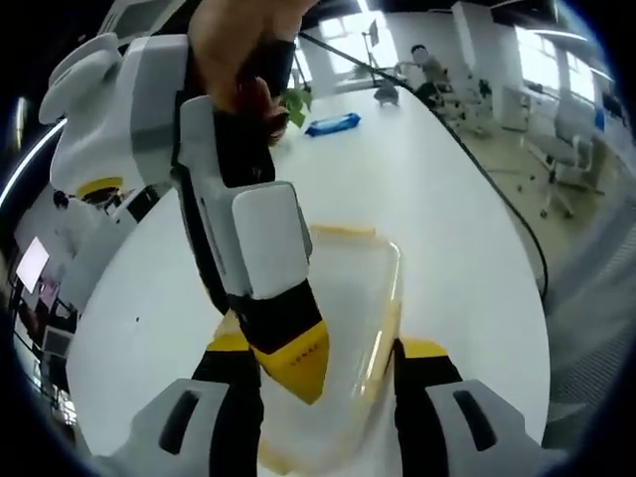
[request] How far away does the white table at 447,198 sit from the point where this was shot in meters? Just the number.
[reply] 0.265
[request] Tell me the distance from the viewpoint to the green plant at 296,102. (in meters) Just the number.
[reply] 0.554
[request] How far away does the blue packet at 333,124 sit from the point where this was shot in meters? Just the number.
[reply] 0.595
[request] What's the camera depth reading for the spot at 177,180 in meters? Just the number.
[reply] 0.094
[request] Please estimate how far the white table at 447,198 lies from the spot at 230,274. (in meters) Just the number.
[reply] 0.299
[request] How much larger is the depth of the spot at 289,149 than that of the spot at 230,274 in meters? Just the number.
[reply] 0.527
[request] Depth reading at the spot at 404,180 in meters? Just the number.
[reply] 0.323
